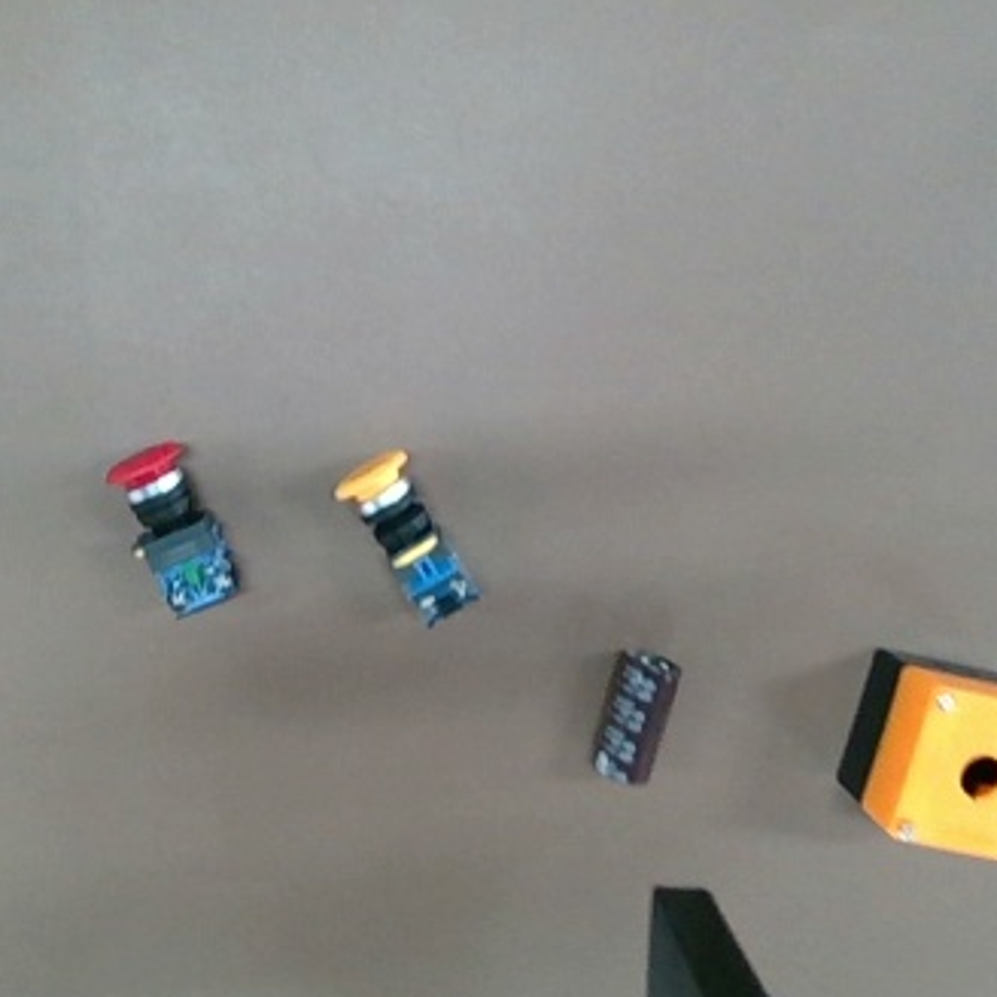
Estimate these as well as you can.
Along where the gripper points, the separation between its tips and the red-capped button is 39.1 cm.
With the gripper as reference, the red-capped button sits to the left.
